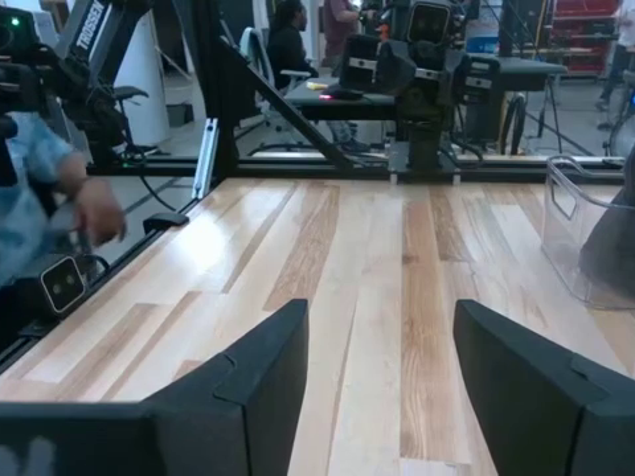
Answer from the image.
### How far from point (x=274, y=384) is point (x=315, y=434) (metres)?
0.238 m

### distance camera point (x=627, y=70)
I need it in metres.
3.867 m

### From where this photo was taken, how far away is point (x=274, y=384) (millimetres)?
73 mm

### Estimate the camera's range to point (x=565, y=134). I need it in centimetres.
349.1 cm

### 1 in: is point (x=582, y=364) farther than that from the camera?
yes

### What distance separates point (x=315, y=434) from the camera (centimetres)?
28.5 cm

